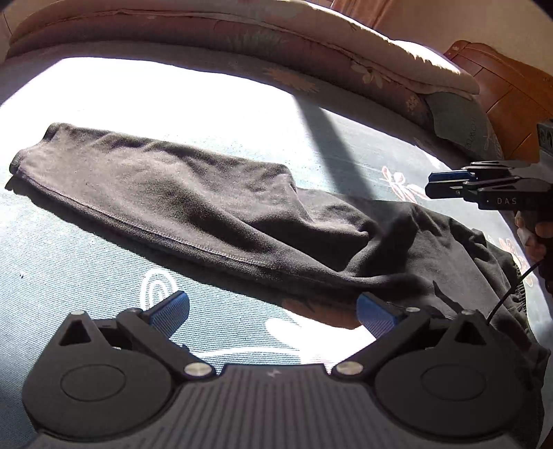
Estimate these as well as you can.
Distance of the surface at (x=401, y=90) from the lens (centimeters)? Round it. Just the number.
70
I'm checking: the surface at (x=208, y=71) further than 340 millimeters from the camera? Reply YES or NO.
YES.
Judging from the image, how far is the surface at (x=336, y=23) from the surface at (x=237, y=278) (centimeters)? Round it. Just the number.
76
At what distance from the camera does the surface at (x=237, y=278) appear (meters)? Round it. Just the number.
0.20
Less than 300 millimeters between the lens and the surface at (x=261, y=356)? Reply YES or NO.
YES.
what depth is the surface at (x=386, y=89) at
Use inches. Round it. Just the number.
27
